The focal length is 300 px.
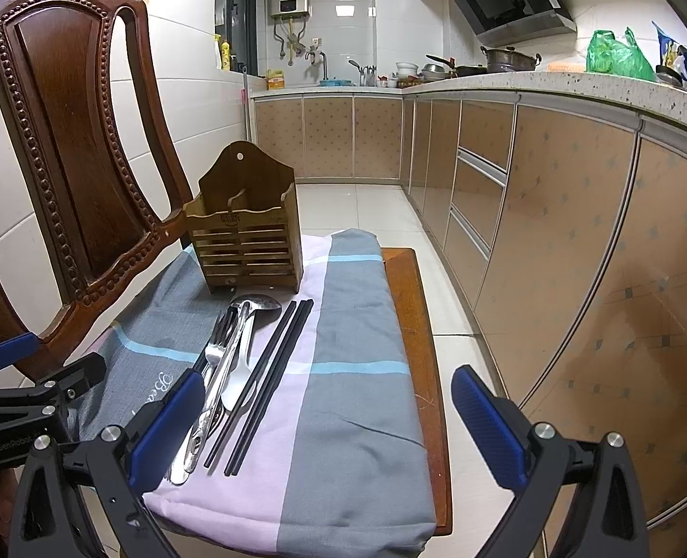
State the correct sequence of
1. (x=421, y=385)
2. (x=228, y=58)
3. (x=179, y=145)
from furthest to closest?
(x=228, y=58) > (x=179, y=145) > (x=421, y=385)

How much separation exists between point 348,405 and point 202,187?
1.140ft

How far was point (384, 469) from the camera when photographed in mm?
195

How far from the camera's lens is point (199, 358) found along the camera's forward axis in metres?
0.30

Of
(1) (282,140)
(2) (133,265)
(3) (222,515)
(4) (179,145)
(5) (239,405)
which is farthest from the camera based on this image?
(1) (282,140)

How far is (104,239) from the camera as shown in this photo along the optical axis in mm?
289

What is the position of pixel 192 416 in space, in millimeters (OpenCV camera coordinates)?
(-54, 49, 87)

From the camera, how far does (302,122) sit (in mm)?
2027

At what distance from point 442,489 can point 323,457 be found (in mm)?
103

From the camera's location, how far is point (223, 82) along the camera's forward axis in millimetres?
1369

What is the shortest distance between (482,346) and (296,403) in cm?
79.6

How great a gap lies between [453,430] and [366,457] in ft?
1.83

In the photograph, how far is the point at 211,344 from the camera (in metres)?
0.31

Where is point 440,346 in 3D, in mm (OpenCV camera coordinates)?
(309, 211, 886)

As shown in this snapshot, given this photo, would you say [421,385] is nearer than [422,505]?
No

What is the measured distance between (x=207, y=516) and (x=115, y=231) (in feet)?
1.18

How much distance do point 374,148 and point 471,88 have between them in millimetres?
1420

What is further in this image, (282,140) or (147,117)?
(282,140)

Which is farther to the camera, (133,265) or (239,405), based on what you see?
(133,265)

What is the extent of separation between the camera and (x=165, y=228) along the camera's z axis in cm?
41.2

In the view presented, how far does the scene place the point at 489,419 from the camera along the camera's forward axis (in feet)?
0.24

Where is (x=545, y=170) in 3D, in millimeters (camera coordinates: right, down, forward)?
(440, -235, 499)

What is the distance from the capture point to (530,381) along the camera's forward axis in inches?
21.90
